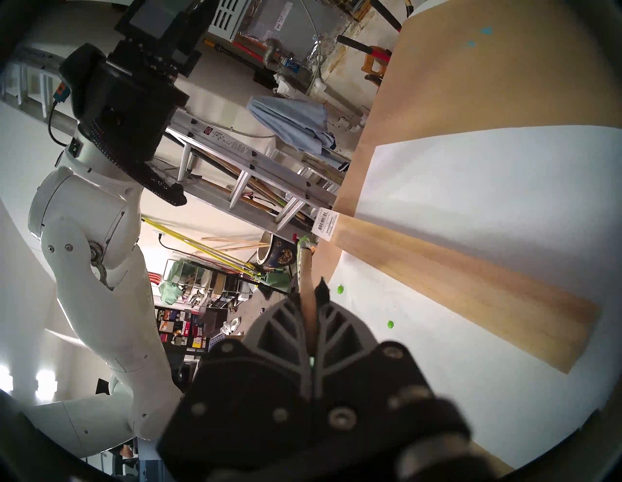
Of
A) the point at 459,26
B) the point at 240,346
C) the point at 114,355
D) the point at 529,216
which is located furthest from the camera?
the point at 114,355

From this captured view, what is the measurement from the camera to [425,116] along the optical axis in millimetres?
234

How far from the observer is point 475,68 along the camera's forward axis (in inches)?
7.41

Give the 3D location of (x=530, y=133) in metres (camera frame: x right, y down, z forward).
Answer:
(0.161, -0.073, 0.140)

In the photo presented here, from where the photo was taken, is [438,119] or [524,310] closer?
[524,310]

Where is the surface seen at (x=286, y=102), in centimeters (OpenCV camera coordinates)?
(-9.9, -58.6, 101.7)

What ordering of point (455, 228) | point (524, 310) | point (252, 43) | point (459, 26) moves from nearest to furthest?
1. point (524, 310)
2. point (455, 228)
3. point (459, 26)
4. point (252, 43)

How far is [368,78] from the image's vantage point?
3.453ft

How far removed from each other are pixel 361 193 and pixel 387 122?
0.096 meters

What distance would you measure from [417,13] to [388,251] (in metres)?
0.353

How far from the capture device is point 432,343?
0.167 m

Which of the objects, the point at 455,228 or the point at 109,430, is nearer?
the point at 455,228

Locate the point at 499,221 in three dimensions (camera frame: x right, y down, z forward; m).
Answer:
(0.134, -0.009, 0.150)

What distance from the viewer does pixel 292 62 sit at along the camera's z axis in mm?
1234

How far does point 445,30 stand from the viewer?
0.747 ft

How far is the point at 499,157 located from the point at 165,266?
312.2 cm

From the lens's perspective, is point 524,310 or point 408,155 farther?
point 408,155

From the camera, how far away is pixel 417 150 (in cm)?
23.2

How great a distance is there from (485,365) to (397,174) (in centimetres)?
19.1

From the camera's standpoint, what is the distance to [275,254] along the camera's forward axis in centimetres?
201.5

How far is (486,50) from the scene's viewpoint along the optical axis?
178mm

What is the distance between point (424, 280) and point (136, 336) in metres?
0.320

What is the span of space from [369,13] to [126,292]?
131.1cm
